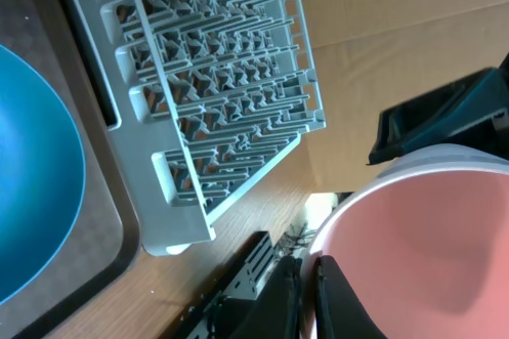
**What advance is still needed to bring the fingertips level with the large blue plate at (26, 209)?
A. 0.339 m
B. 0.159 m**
B

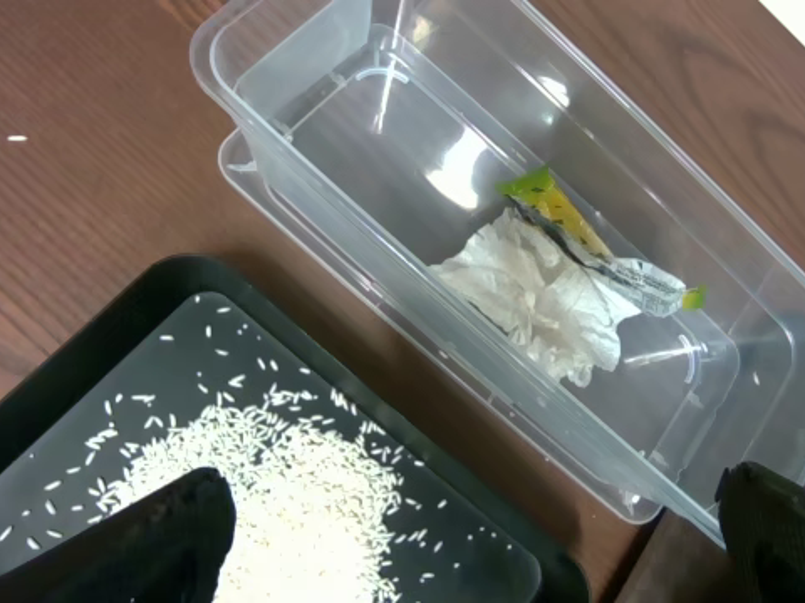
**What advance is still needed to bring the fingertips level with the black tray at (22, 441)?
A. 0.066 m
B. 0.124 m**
B

